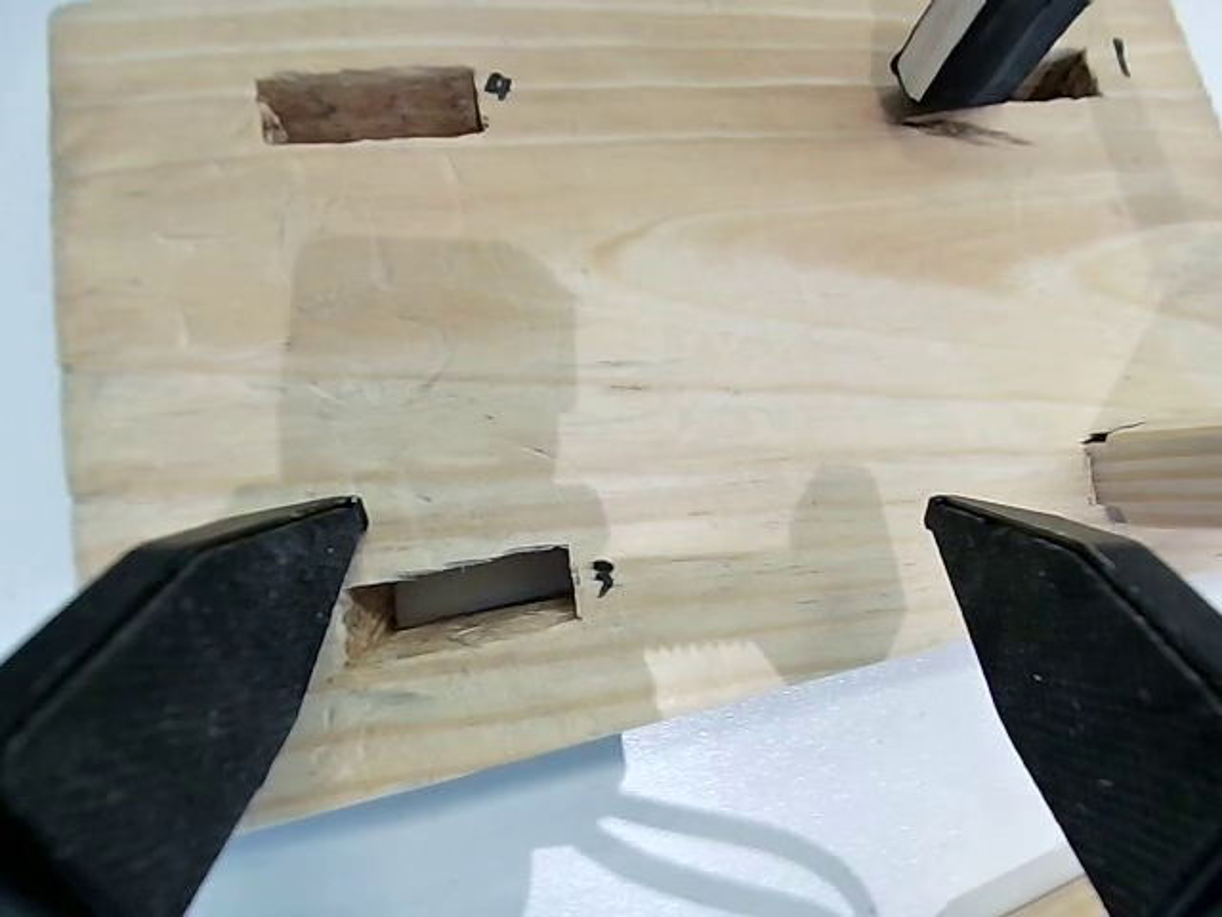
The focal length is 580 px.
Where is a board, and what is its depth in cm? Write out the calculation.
Location: (676, 319)
Edges: (65, 411), (1186, 411)
Apparent size = 1186 - 65 = 1121 px
Real size ≈ 22.5 cm
Depth = focal length * real size / apparent size = 580 * 22.5 / 1121 = 11.6 cm
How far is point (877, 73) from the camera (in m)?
0.132
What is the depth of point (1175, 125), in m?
0.144
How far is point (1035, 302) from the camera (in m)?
0.131
